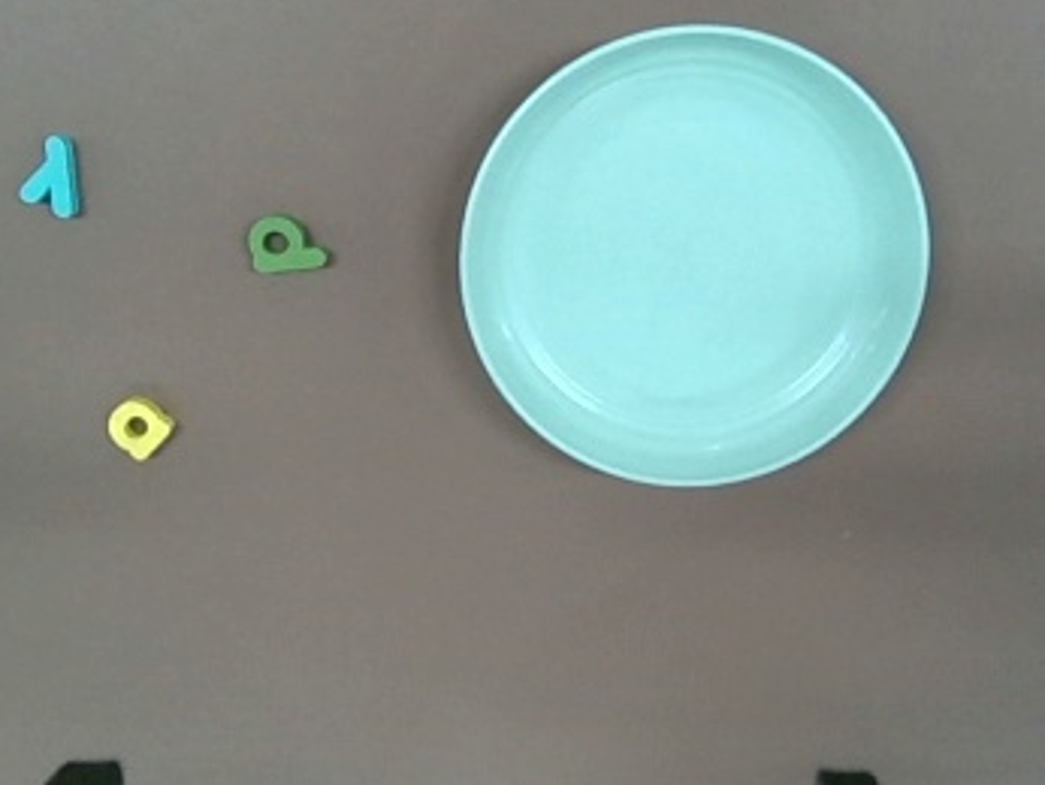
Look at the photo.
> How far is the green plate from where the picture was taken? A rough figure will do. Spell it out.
fifty-two centimetres
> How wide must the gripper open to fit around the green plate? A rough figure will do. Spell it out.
twenty centimetres
